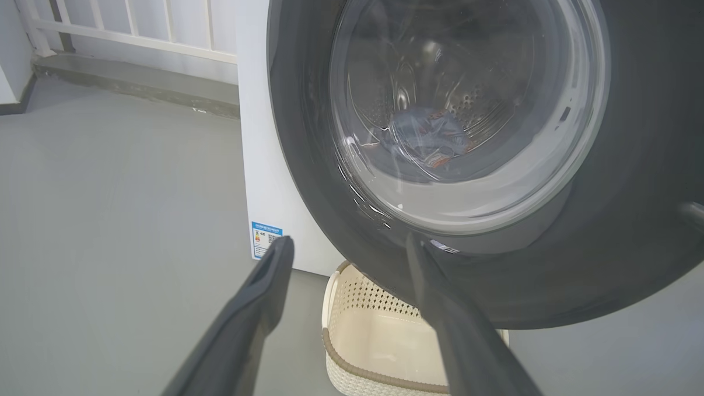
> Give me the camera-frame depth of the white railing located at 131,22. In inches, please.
about 42.4 inches
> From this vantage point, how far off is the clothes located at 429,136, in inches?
about 19.7 inches
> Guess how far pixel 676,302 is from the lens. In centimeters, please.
about 73.4 centimeters
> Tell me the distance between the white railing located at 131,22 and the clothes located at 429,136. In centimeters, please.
about 130.1 centimeters
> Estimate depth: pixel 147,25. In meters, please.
about 1.079 meters
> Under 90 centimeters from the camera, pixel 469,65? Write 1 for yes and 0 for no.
1
